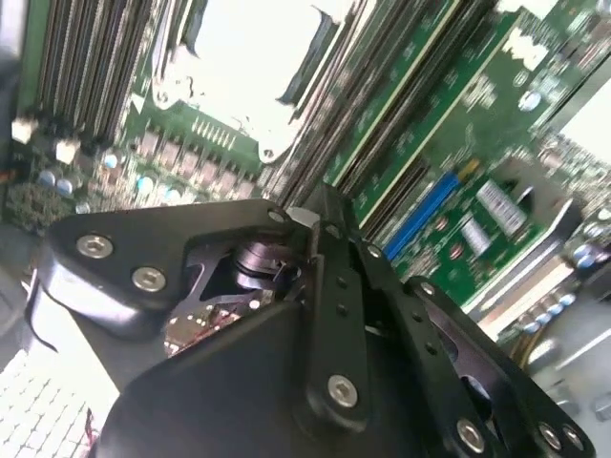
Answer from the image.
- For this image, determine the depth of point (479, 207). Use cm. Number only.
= 16
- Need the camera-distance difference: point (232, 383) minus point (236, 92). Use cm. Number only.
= -10
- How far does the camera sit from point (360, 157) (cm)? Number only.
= 19
